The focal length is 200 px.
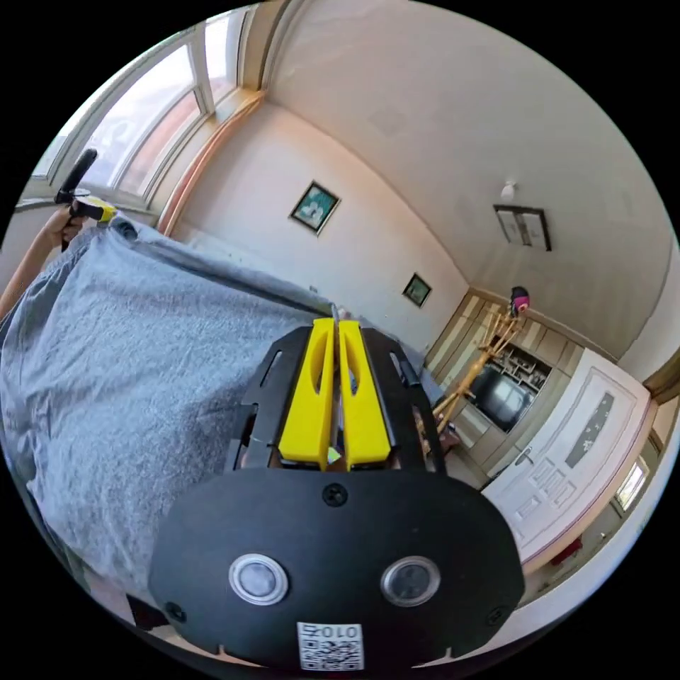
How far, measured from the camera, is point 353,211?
7.195 feet

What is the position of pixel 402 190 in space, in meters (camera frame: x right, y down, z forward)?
(0.833, -2.081, 2.106)

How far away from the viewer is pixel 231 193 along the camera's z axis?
161.1cm

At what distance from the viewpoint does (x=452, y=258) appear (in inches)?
118.93

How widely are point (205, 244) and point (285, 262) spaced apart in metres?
0.98

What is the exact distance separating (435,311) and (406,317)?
0.71m

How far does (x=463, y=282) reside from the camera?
342.2cm

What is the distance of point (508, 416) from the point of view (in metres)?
2.55

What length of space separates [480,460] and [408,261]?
359.8 cm

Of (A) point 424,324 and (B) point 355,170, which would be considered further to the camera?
(A) point 424,324

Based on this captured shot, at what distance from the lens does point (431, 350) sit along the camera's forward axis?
389.3cm

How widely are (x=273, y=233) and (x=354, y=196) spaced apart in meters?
1.12

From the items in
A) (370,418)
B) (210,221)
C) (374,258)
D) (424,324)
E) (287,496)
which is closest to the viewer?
(287,496)

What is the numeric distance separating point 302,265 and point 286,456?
251.3 cm

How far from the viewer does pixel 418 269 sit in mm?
2917

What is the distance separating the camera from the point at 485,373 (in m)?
3.08

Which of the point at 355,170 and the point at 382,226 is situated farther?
the point at 382,226

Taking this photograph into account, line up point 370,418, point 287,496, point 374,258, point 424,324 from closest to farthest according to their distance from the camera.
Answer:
point 287,496 → point 370,418 → point 374,258 → point 424,324

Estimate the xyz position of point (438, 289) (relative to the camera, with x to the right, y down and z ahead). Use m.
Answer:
(1.758, -1.025, 3.257)

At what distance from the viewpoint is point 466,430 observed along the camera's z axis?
119.20 inches

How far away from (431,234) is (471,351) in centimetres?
218.8

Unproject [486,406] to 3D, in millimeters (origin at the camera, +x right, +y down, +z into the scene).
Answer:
(2607, 1072, 2888)

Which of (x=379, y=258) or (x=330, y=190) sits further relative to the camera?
(x=379, y=258)
